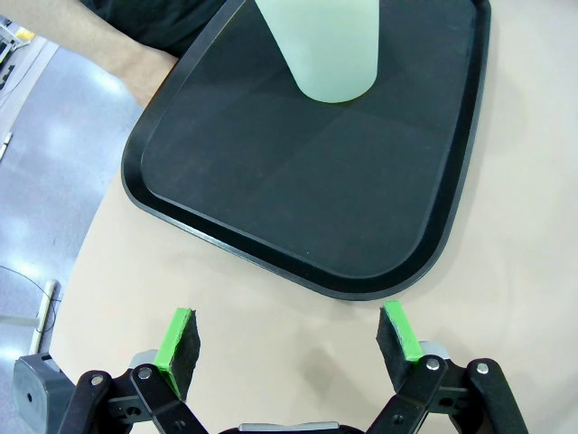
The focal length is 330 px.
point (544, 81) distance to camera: 19.7 centimetres
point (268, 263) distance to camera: 19.7 centimetres
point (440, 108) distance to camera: 20.9 centimetres
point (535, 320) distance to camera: 15.7 centimetres
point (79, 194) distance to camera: 145.7 centimetres
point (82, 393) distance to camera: 7.5 centimetres
